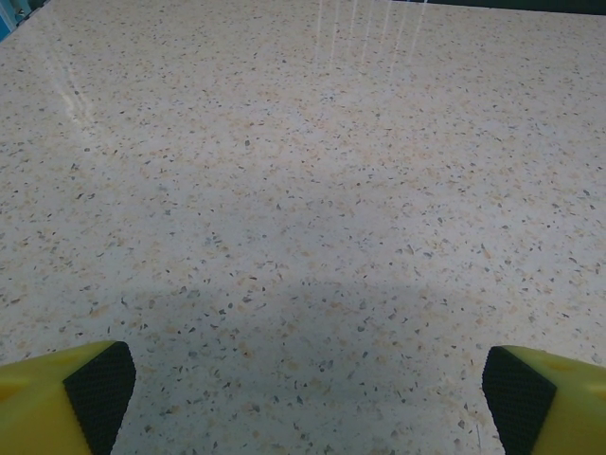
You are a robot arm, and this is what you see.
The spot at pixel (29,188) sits 208mm from the camera.
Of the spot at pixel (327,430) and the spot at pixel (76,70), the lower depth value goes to the spot at pixel (327,430).
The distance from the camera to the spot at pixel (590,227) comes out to 205mm.
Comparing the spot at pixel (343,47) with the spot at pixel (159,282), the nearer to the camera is the spot at pixel (159,282).
